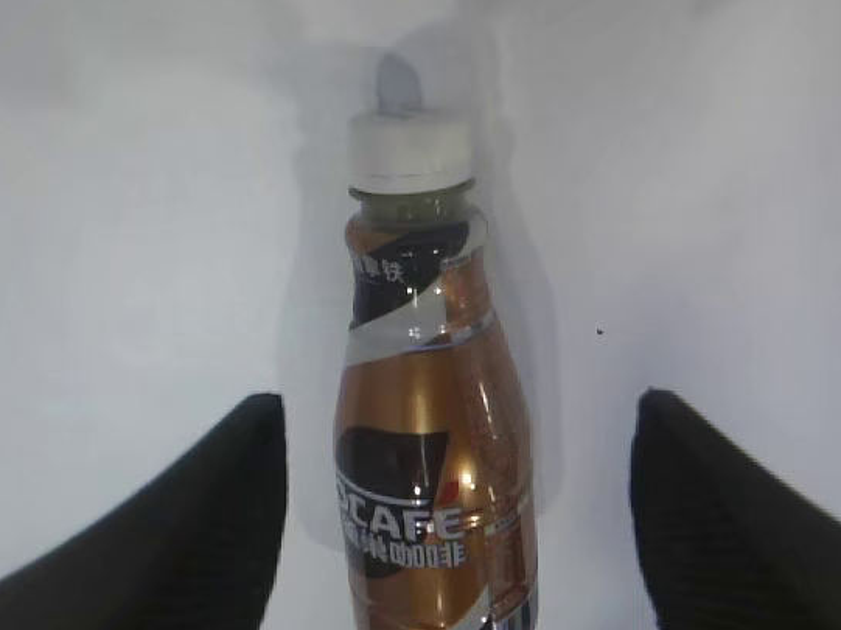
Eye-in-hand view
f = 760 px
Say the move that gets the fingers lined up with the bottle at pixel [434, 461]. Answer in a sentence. Correction is 0.2 inches left and 2.0 inches down.
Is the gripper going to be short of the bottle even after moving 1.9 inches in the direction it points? yes
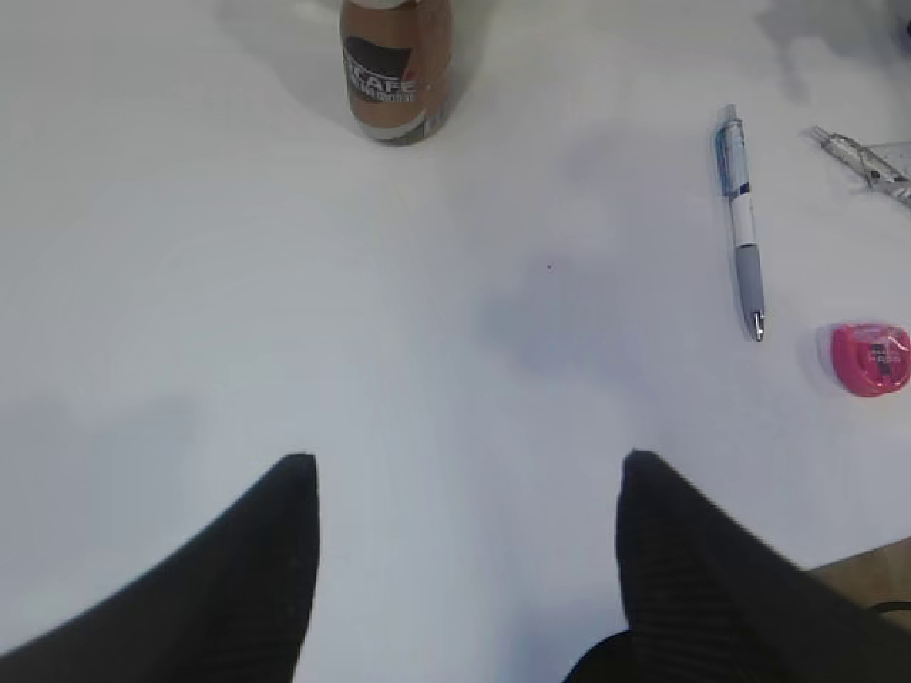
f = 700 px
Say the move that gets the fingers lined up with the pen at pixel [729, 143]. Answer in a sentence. Correction is 6.3 inches right and 0.8 inches up.
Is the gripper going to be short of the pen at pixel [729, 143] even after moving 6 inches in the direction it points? yes
